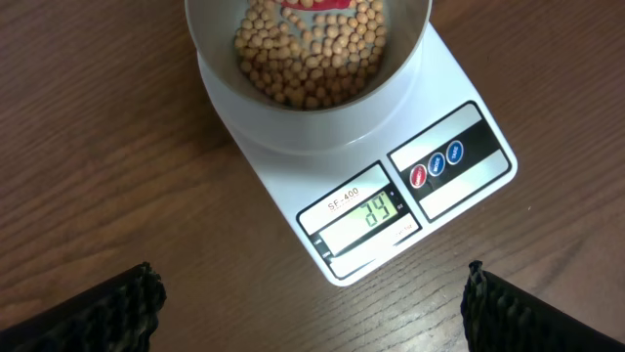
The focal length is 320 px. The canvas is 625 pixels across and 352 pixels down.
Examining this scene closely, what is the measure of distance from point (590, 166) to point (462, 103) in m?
0.109

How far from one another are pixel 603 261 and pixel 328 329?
0.201 meters

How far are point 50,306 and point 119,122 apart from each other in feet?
0.494

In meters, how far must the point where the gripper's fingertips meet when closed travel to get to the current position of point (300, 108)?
0.117

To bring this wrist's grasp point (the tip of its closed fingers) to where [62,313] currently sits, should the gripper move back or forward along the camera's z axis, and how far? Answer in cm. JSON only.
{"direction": "back", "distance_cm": 2.6}

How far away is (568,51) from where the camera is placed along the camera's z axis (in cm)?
22.6

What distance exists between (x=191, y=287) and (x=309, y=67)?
17.9cm

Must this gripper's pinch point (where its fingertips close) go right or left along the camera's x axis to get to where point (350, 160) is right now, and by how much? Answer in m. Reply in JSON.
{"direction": "right", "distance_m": 0.024}

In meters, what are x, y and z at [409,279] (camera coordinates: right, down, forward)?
(0.068, 0.074, 0.228)

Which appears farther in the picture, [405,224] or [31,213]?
[31,213]

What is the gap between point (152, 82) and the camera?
0.789 ft

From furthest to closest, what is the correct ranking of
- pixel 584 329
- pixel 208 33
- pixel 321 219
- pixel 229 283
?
pixel 229 283 > pixel 321 219 > pixel 208 33 > pixel 584 329

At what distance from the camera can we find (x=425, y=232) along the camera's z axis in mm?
214

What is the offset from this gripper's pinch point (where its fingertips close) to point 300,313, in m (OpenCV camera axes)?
(-0.010, 0.067, 0.136)

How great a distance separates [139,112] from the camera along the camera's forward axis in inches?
9.47

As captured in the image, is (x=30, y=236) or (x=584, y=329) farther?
(x=30, y=236)

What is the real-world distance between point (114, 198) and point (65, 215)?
4.1cm

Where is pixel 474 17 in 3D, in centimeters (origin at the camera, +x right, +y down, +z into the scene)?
(11.6, -11.6, 23.0)

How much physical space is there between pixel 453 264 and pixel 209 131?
0.668ft

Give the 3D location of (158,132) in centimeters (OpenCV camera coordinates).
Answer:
(-11.8, -3.3, 23.9)

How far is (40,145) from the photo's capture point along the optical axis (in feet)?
0.800

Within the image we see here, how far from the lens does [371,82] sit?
18.4cm

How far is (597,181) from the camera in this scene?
0.733 ft

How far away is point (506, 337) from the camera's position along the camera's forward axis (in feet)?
0.255

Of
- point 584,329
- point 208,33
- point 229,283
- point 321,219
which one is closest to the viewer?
point 584,329

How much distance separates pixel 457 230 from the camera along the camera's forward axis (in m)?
0.228

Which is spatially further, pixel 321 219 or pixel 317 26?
pixel 321 219
